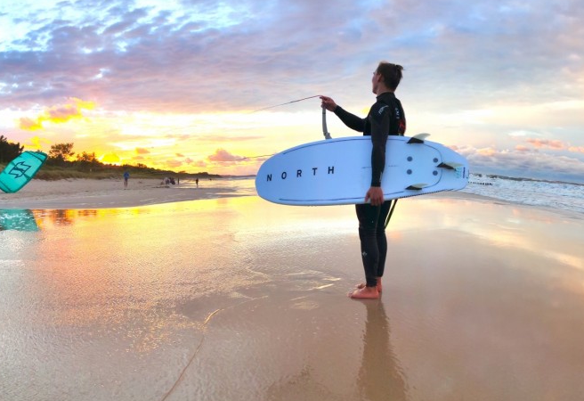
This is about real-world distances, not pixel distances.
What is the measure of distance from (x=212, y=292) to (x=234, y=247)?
1808 mm

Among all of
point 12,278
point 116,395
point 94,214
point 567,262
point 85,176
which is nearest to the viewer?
point 116,395

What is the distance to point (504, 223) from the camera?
7.19m

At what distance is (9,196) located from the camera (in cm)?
1470

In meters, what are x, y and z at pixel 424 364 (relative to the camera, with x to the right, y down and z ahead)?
(0.71, 0.88, 2.08)

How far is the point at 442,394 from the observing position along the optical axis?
1822 millimetres

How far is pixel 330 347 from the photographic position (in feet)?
7.46

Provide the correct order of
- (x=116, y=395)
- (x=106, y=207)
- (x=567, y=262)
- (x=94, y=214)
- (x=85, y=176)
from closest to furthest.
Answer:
(x=116, y=395)
(x=567, y=262)
(x=94, y=214)
(x=106, y=207)
(x=85, y=176)

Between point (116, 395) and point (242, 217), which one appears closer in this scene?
point (116, 395)

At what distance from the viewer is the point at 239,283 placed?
3.41 m

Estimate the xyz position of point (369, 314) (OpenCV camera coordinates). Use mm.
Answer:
(549, 811, 2765)

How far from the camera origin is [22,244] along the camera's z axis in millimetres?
4913

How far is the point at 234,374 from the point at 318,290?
1.45 m

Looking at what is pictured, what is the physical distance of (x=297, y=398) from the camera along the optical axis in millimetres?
1771

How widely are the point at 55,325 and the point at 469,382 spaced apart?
8.07ft

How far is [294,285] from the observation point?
134 inches

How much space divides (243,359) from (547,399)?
1472 mm

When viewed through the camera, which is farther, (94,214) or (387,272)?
(94,214)

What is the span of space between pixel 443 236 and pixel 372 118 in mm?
3226

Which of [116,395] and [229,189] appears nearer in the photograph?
[116,395]

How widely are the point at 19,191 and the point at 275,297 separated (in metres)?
20.1

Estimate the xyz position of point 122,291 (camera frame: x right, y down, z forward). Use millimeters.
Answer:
(-1400, 753, 3171)

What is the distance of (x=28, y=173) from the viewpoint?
16.9 meters
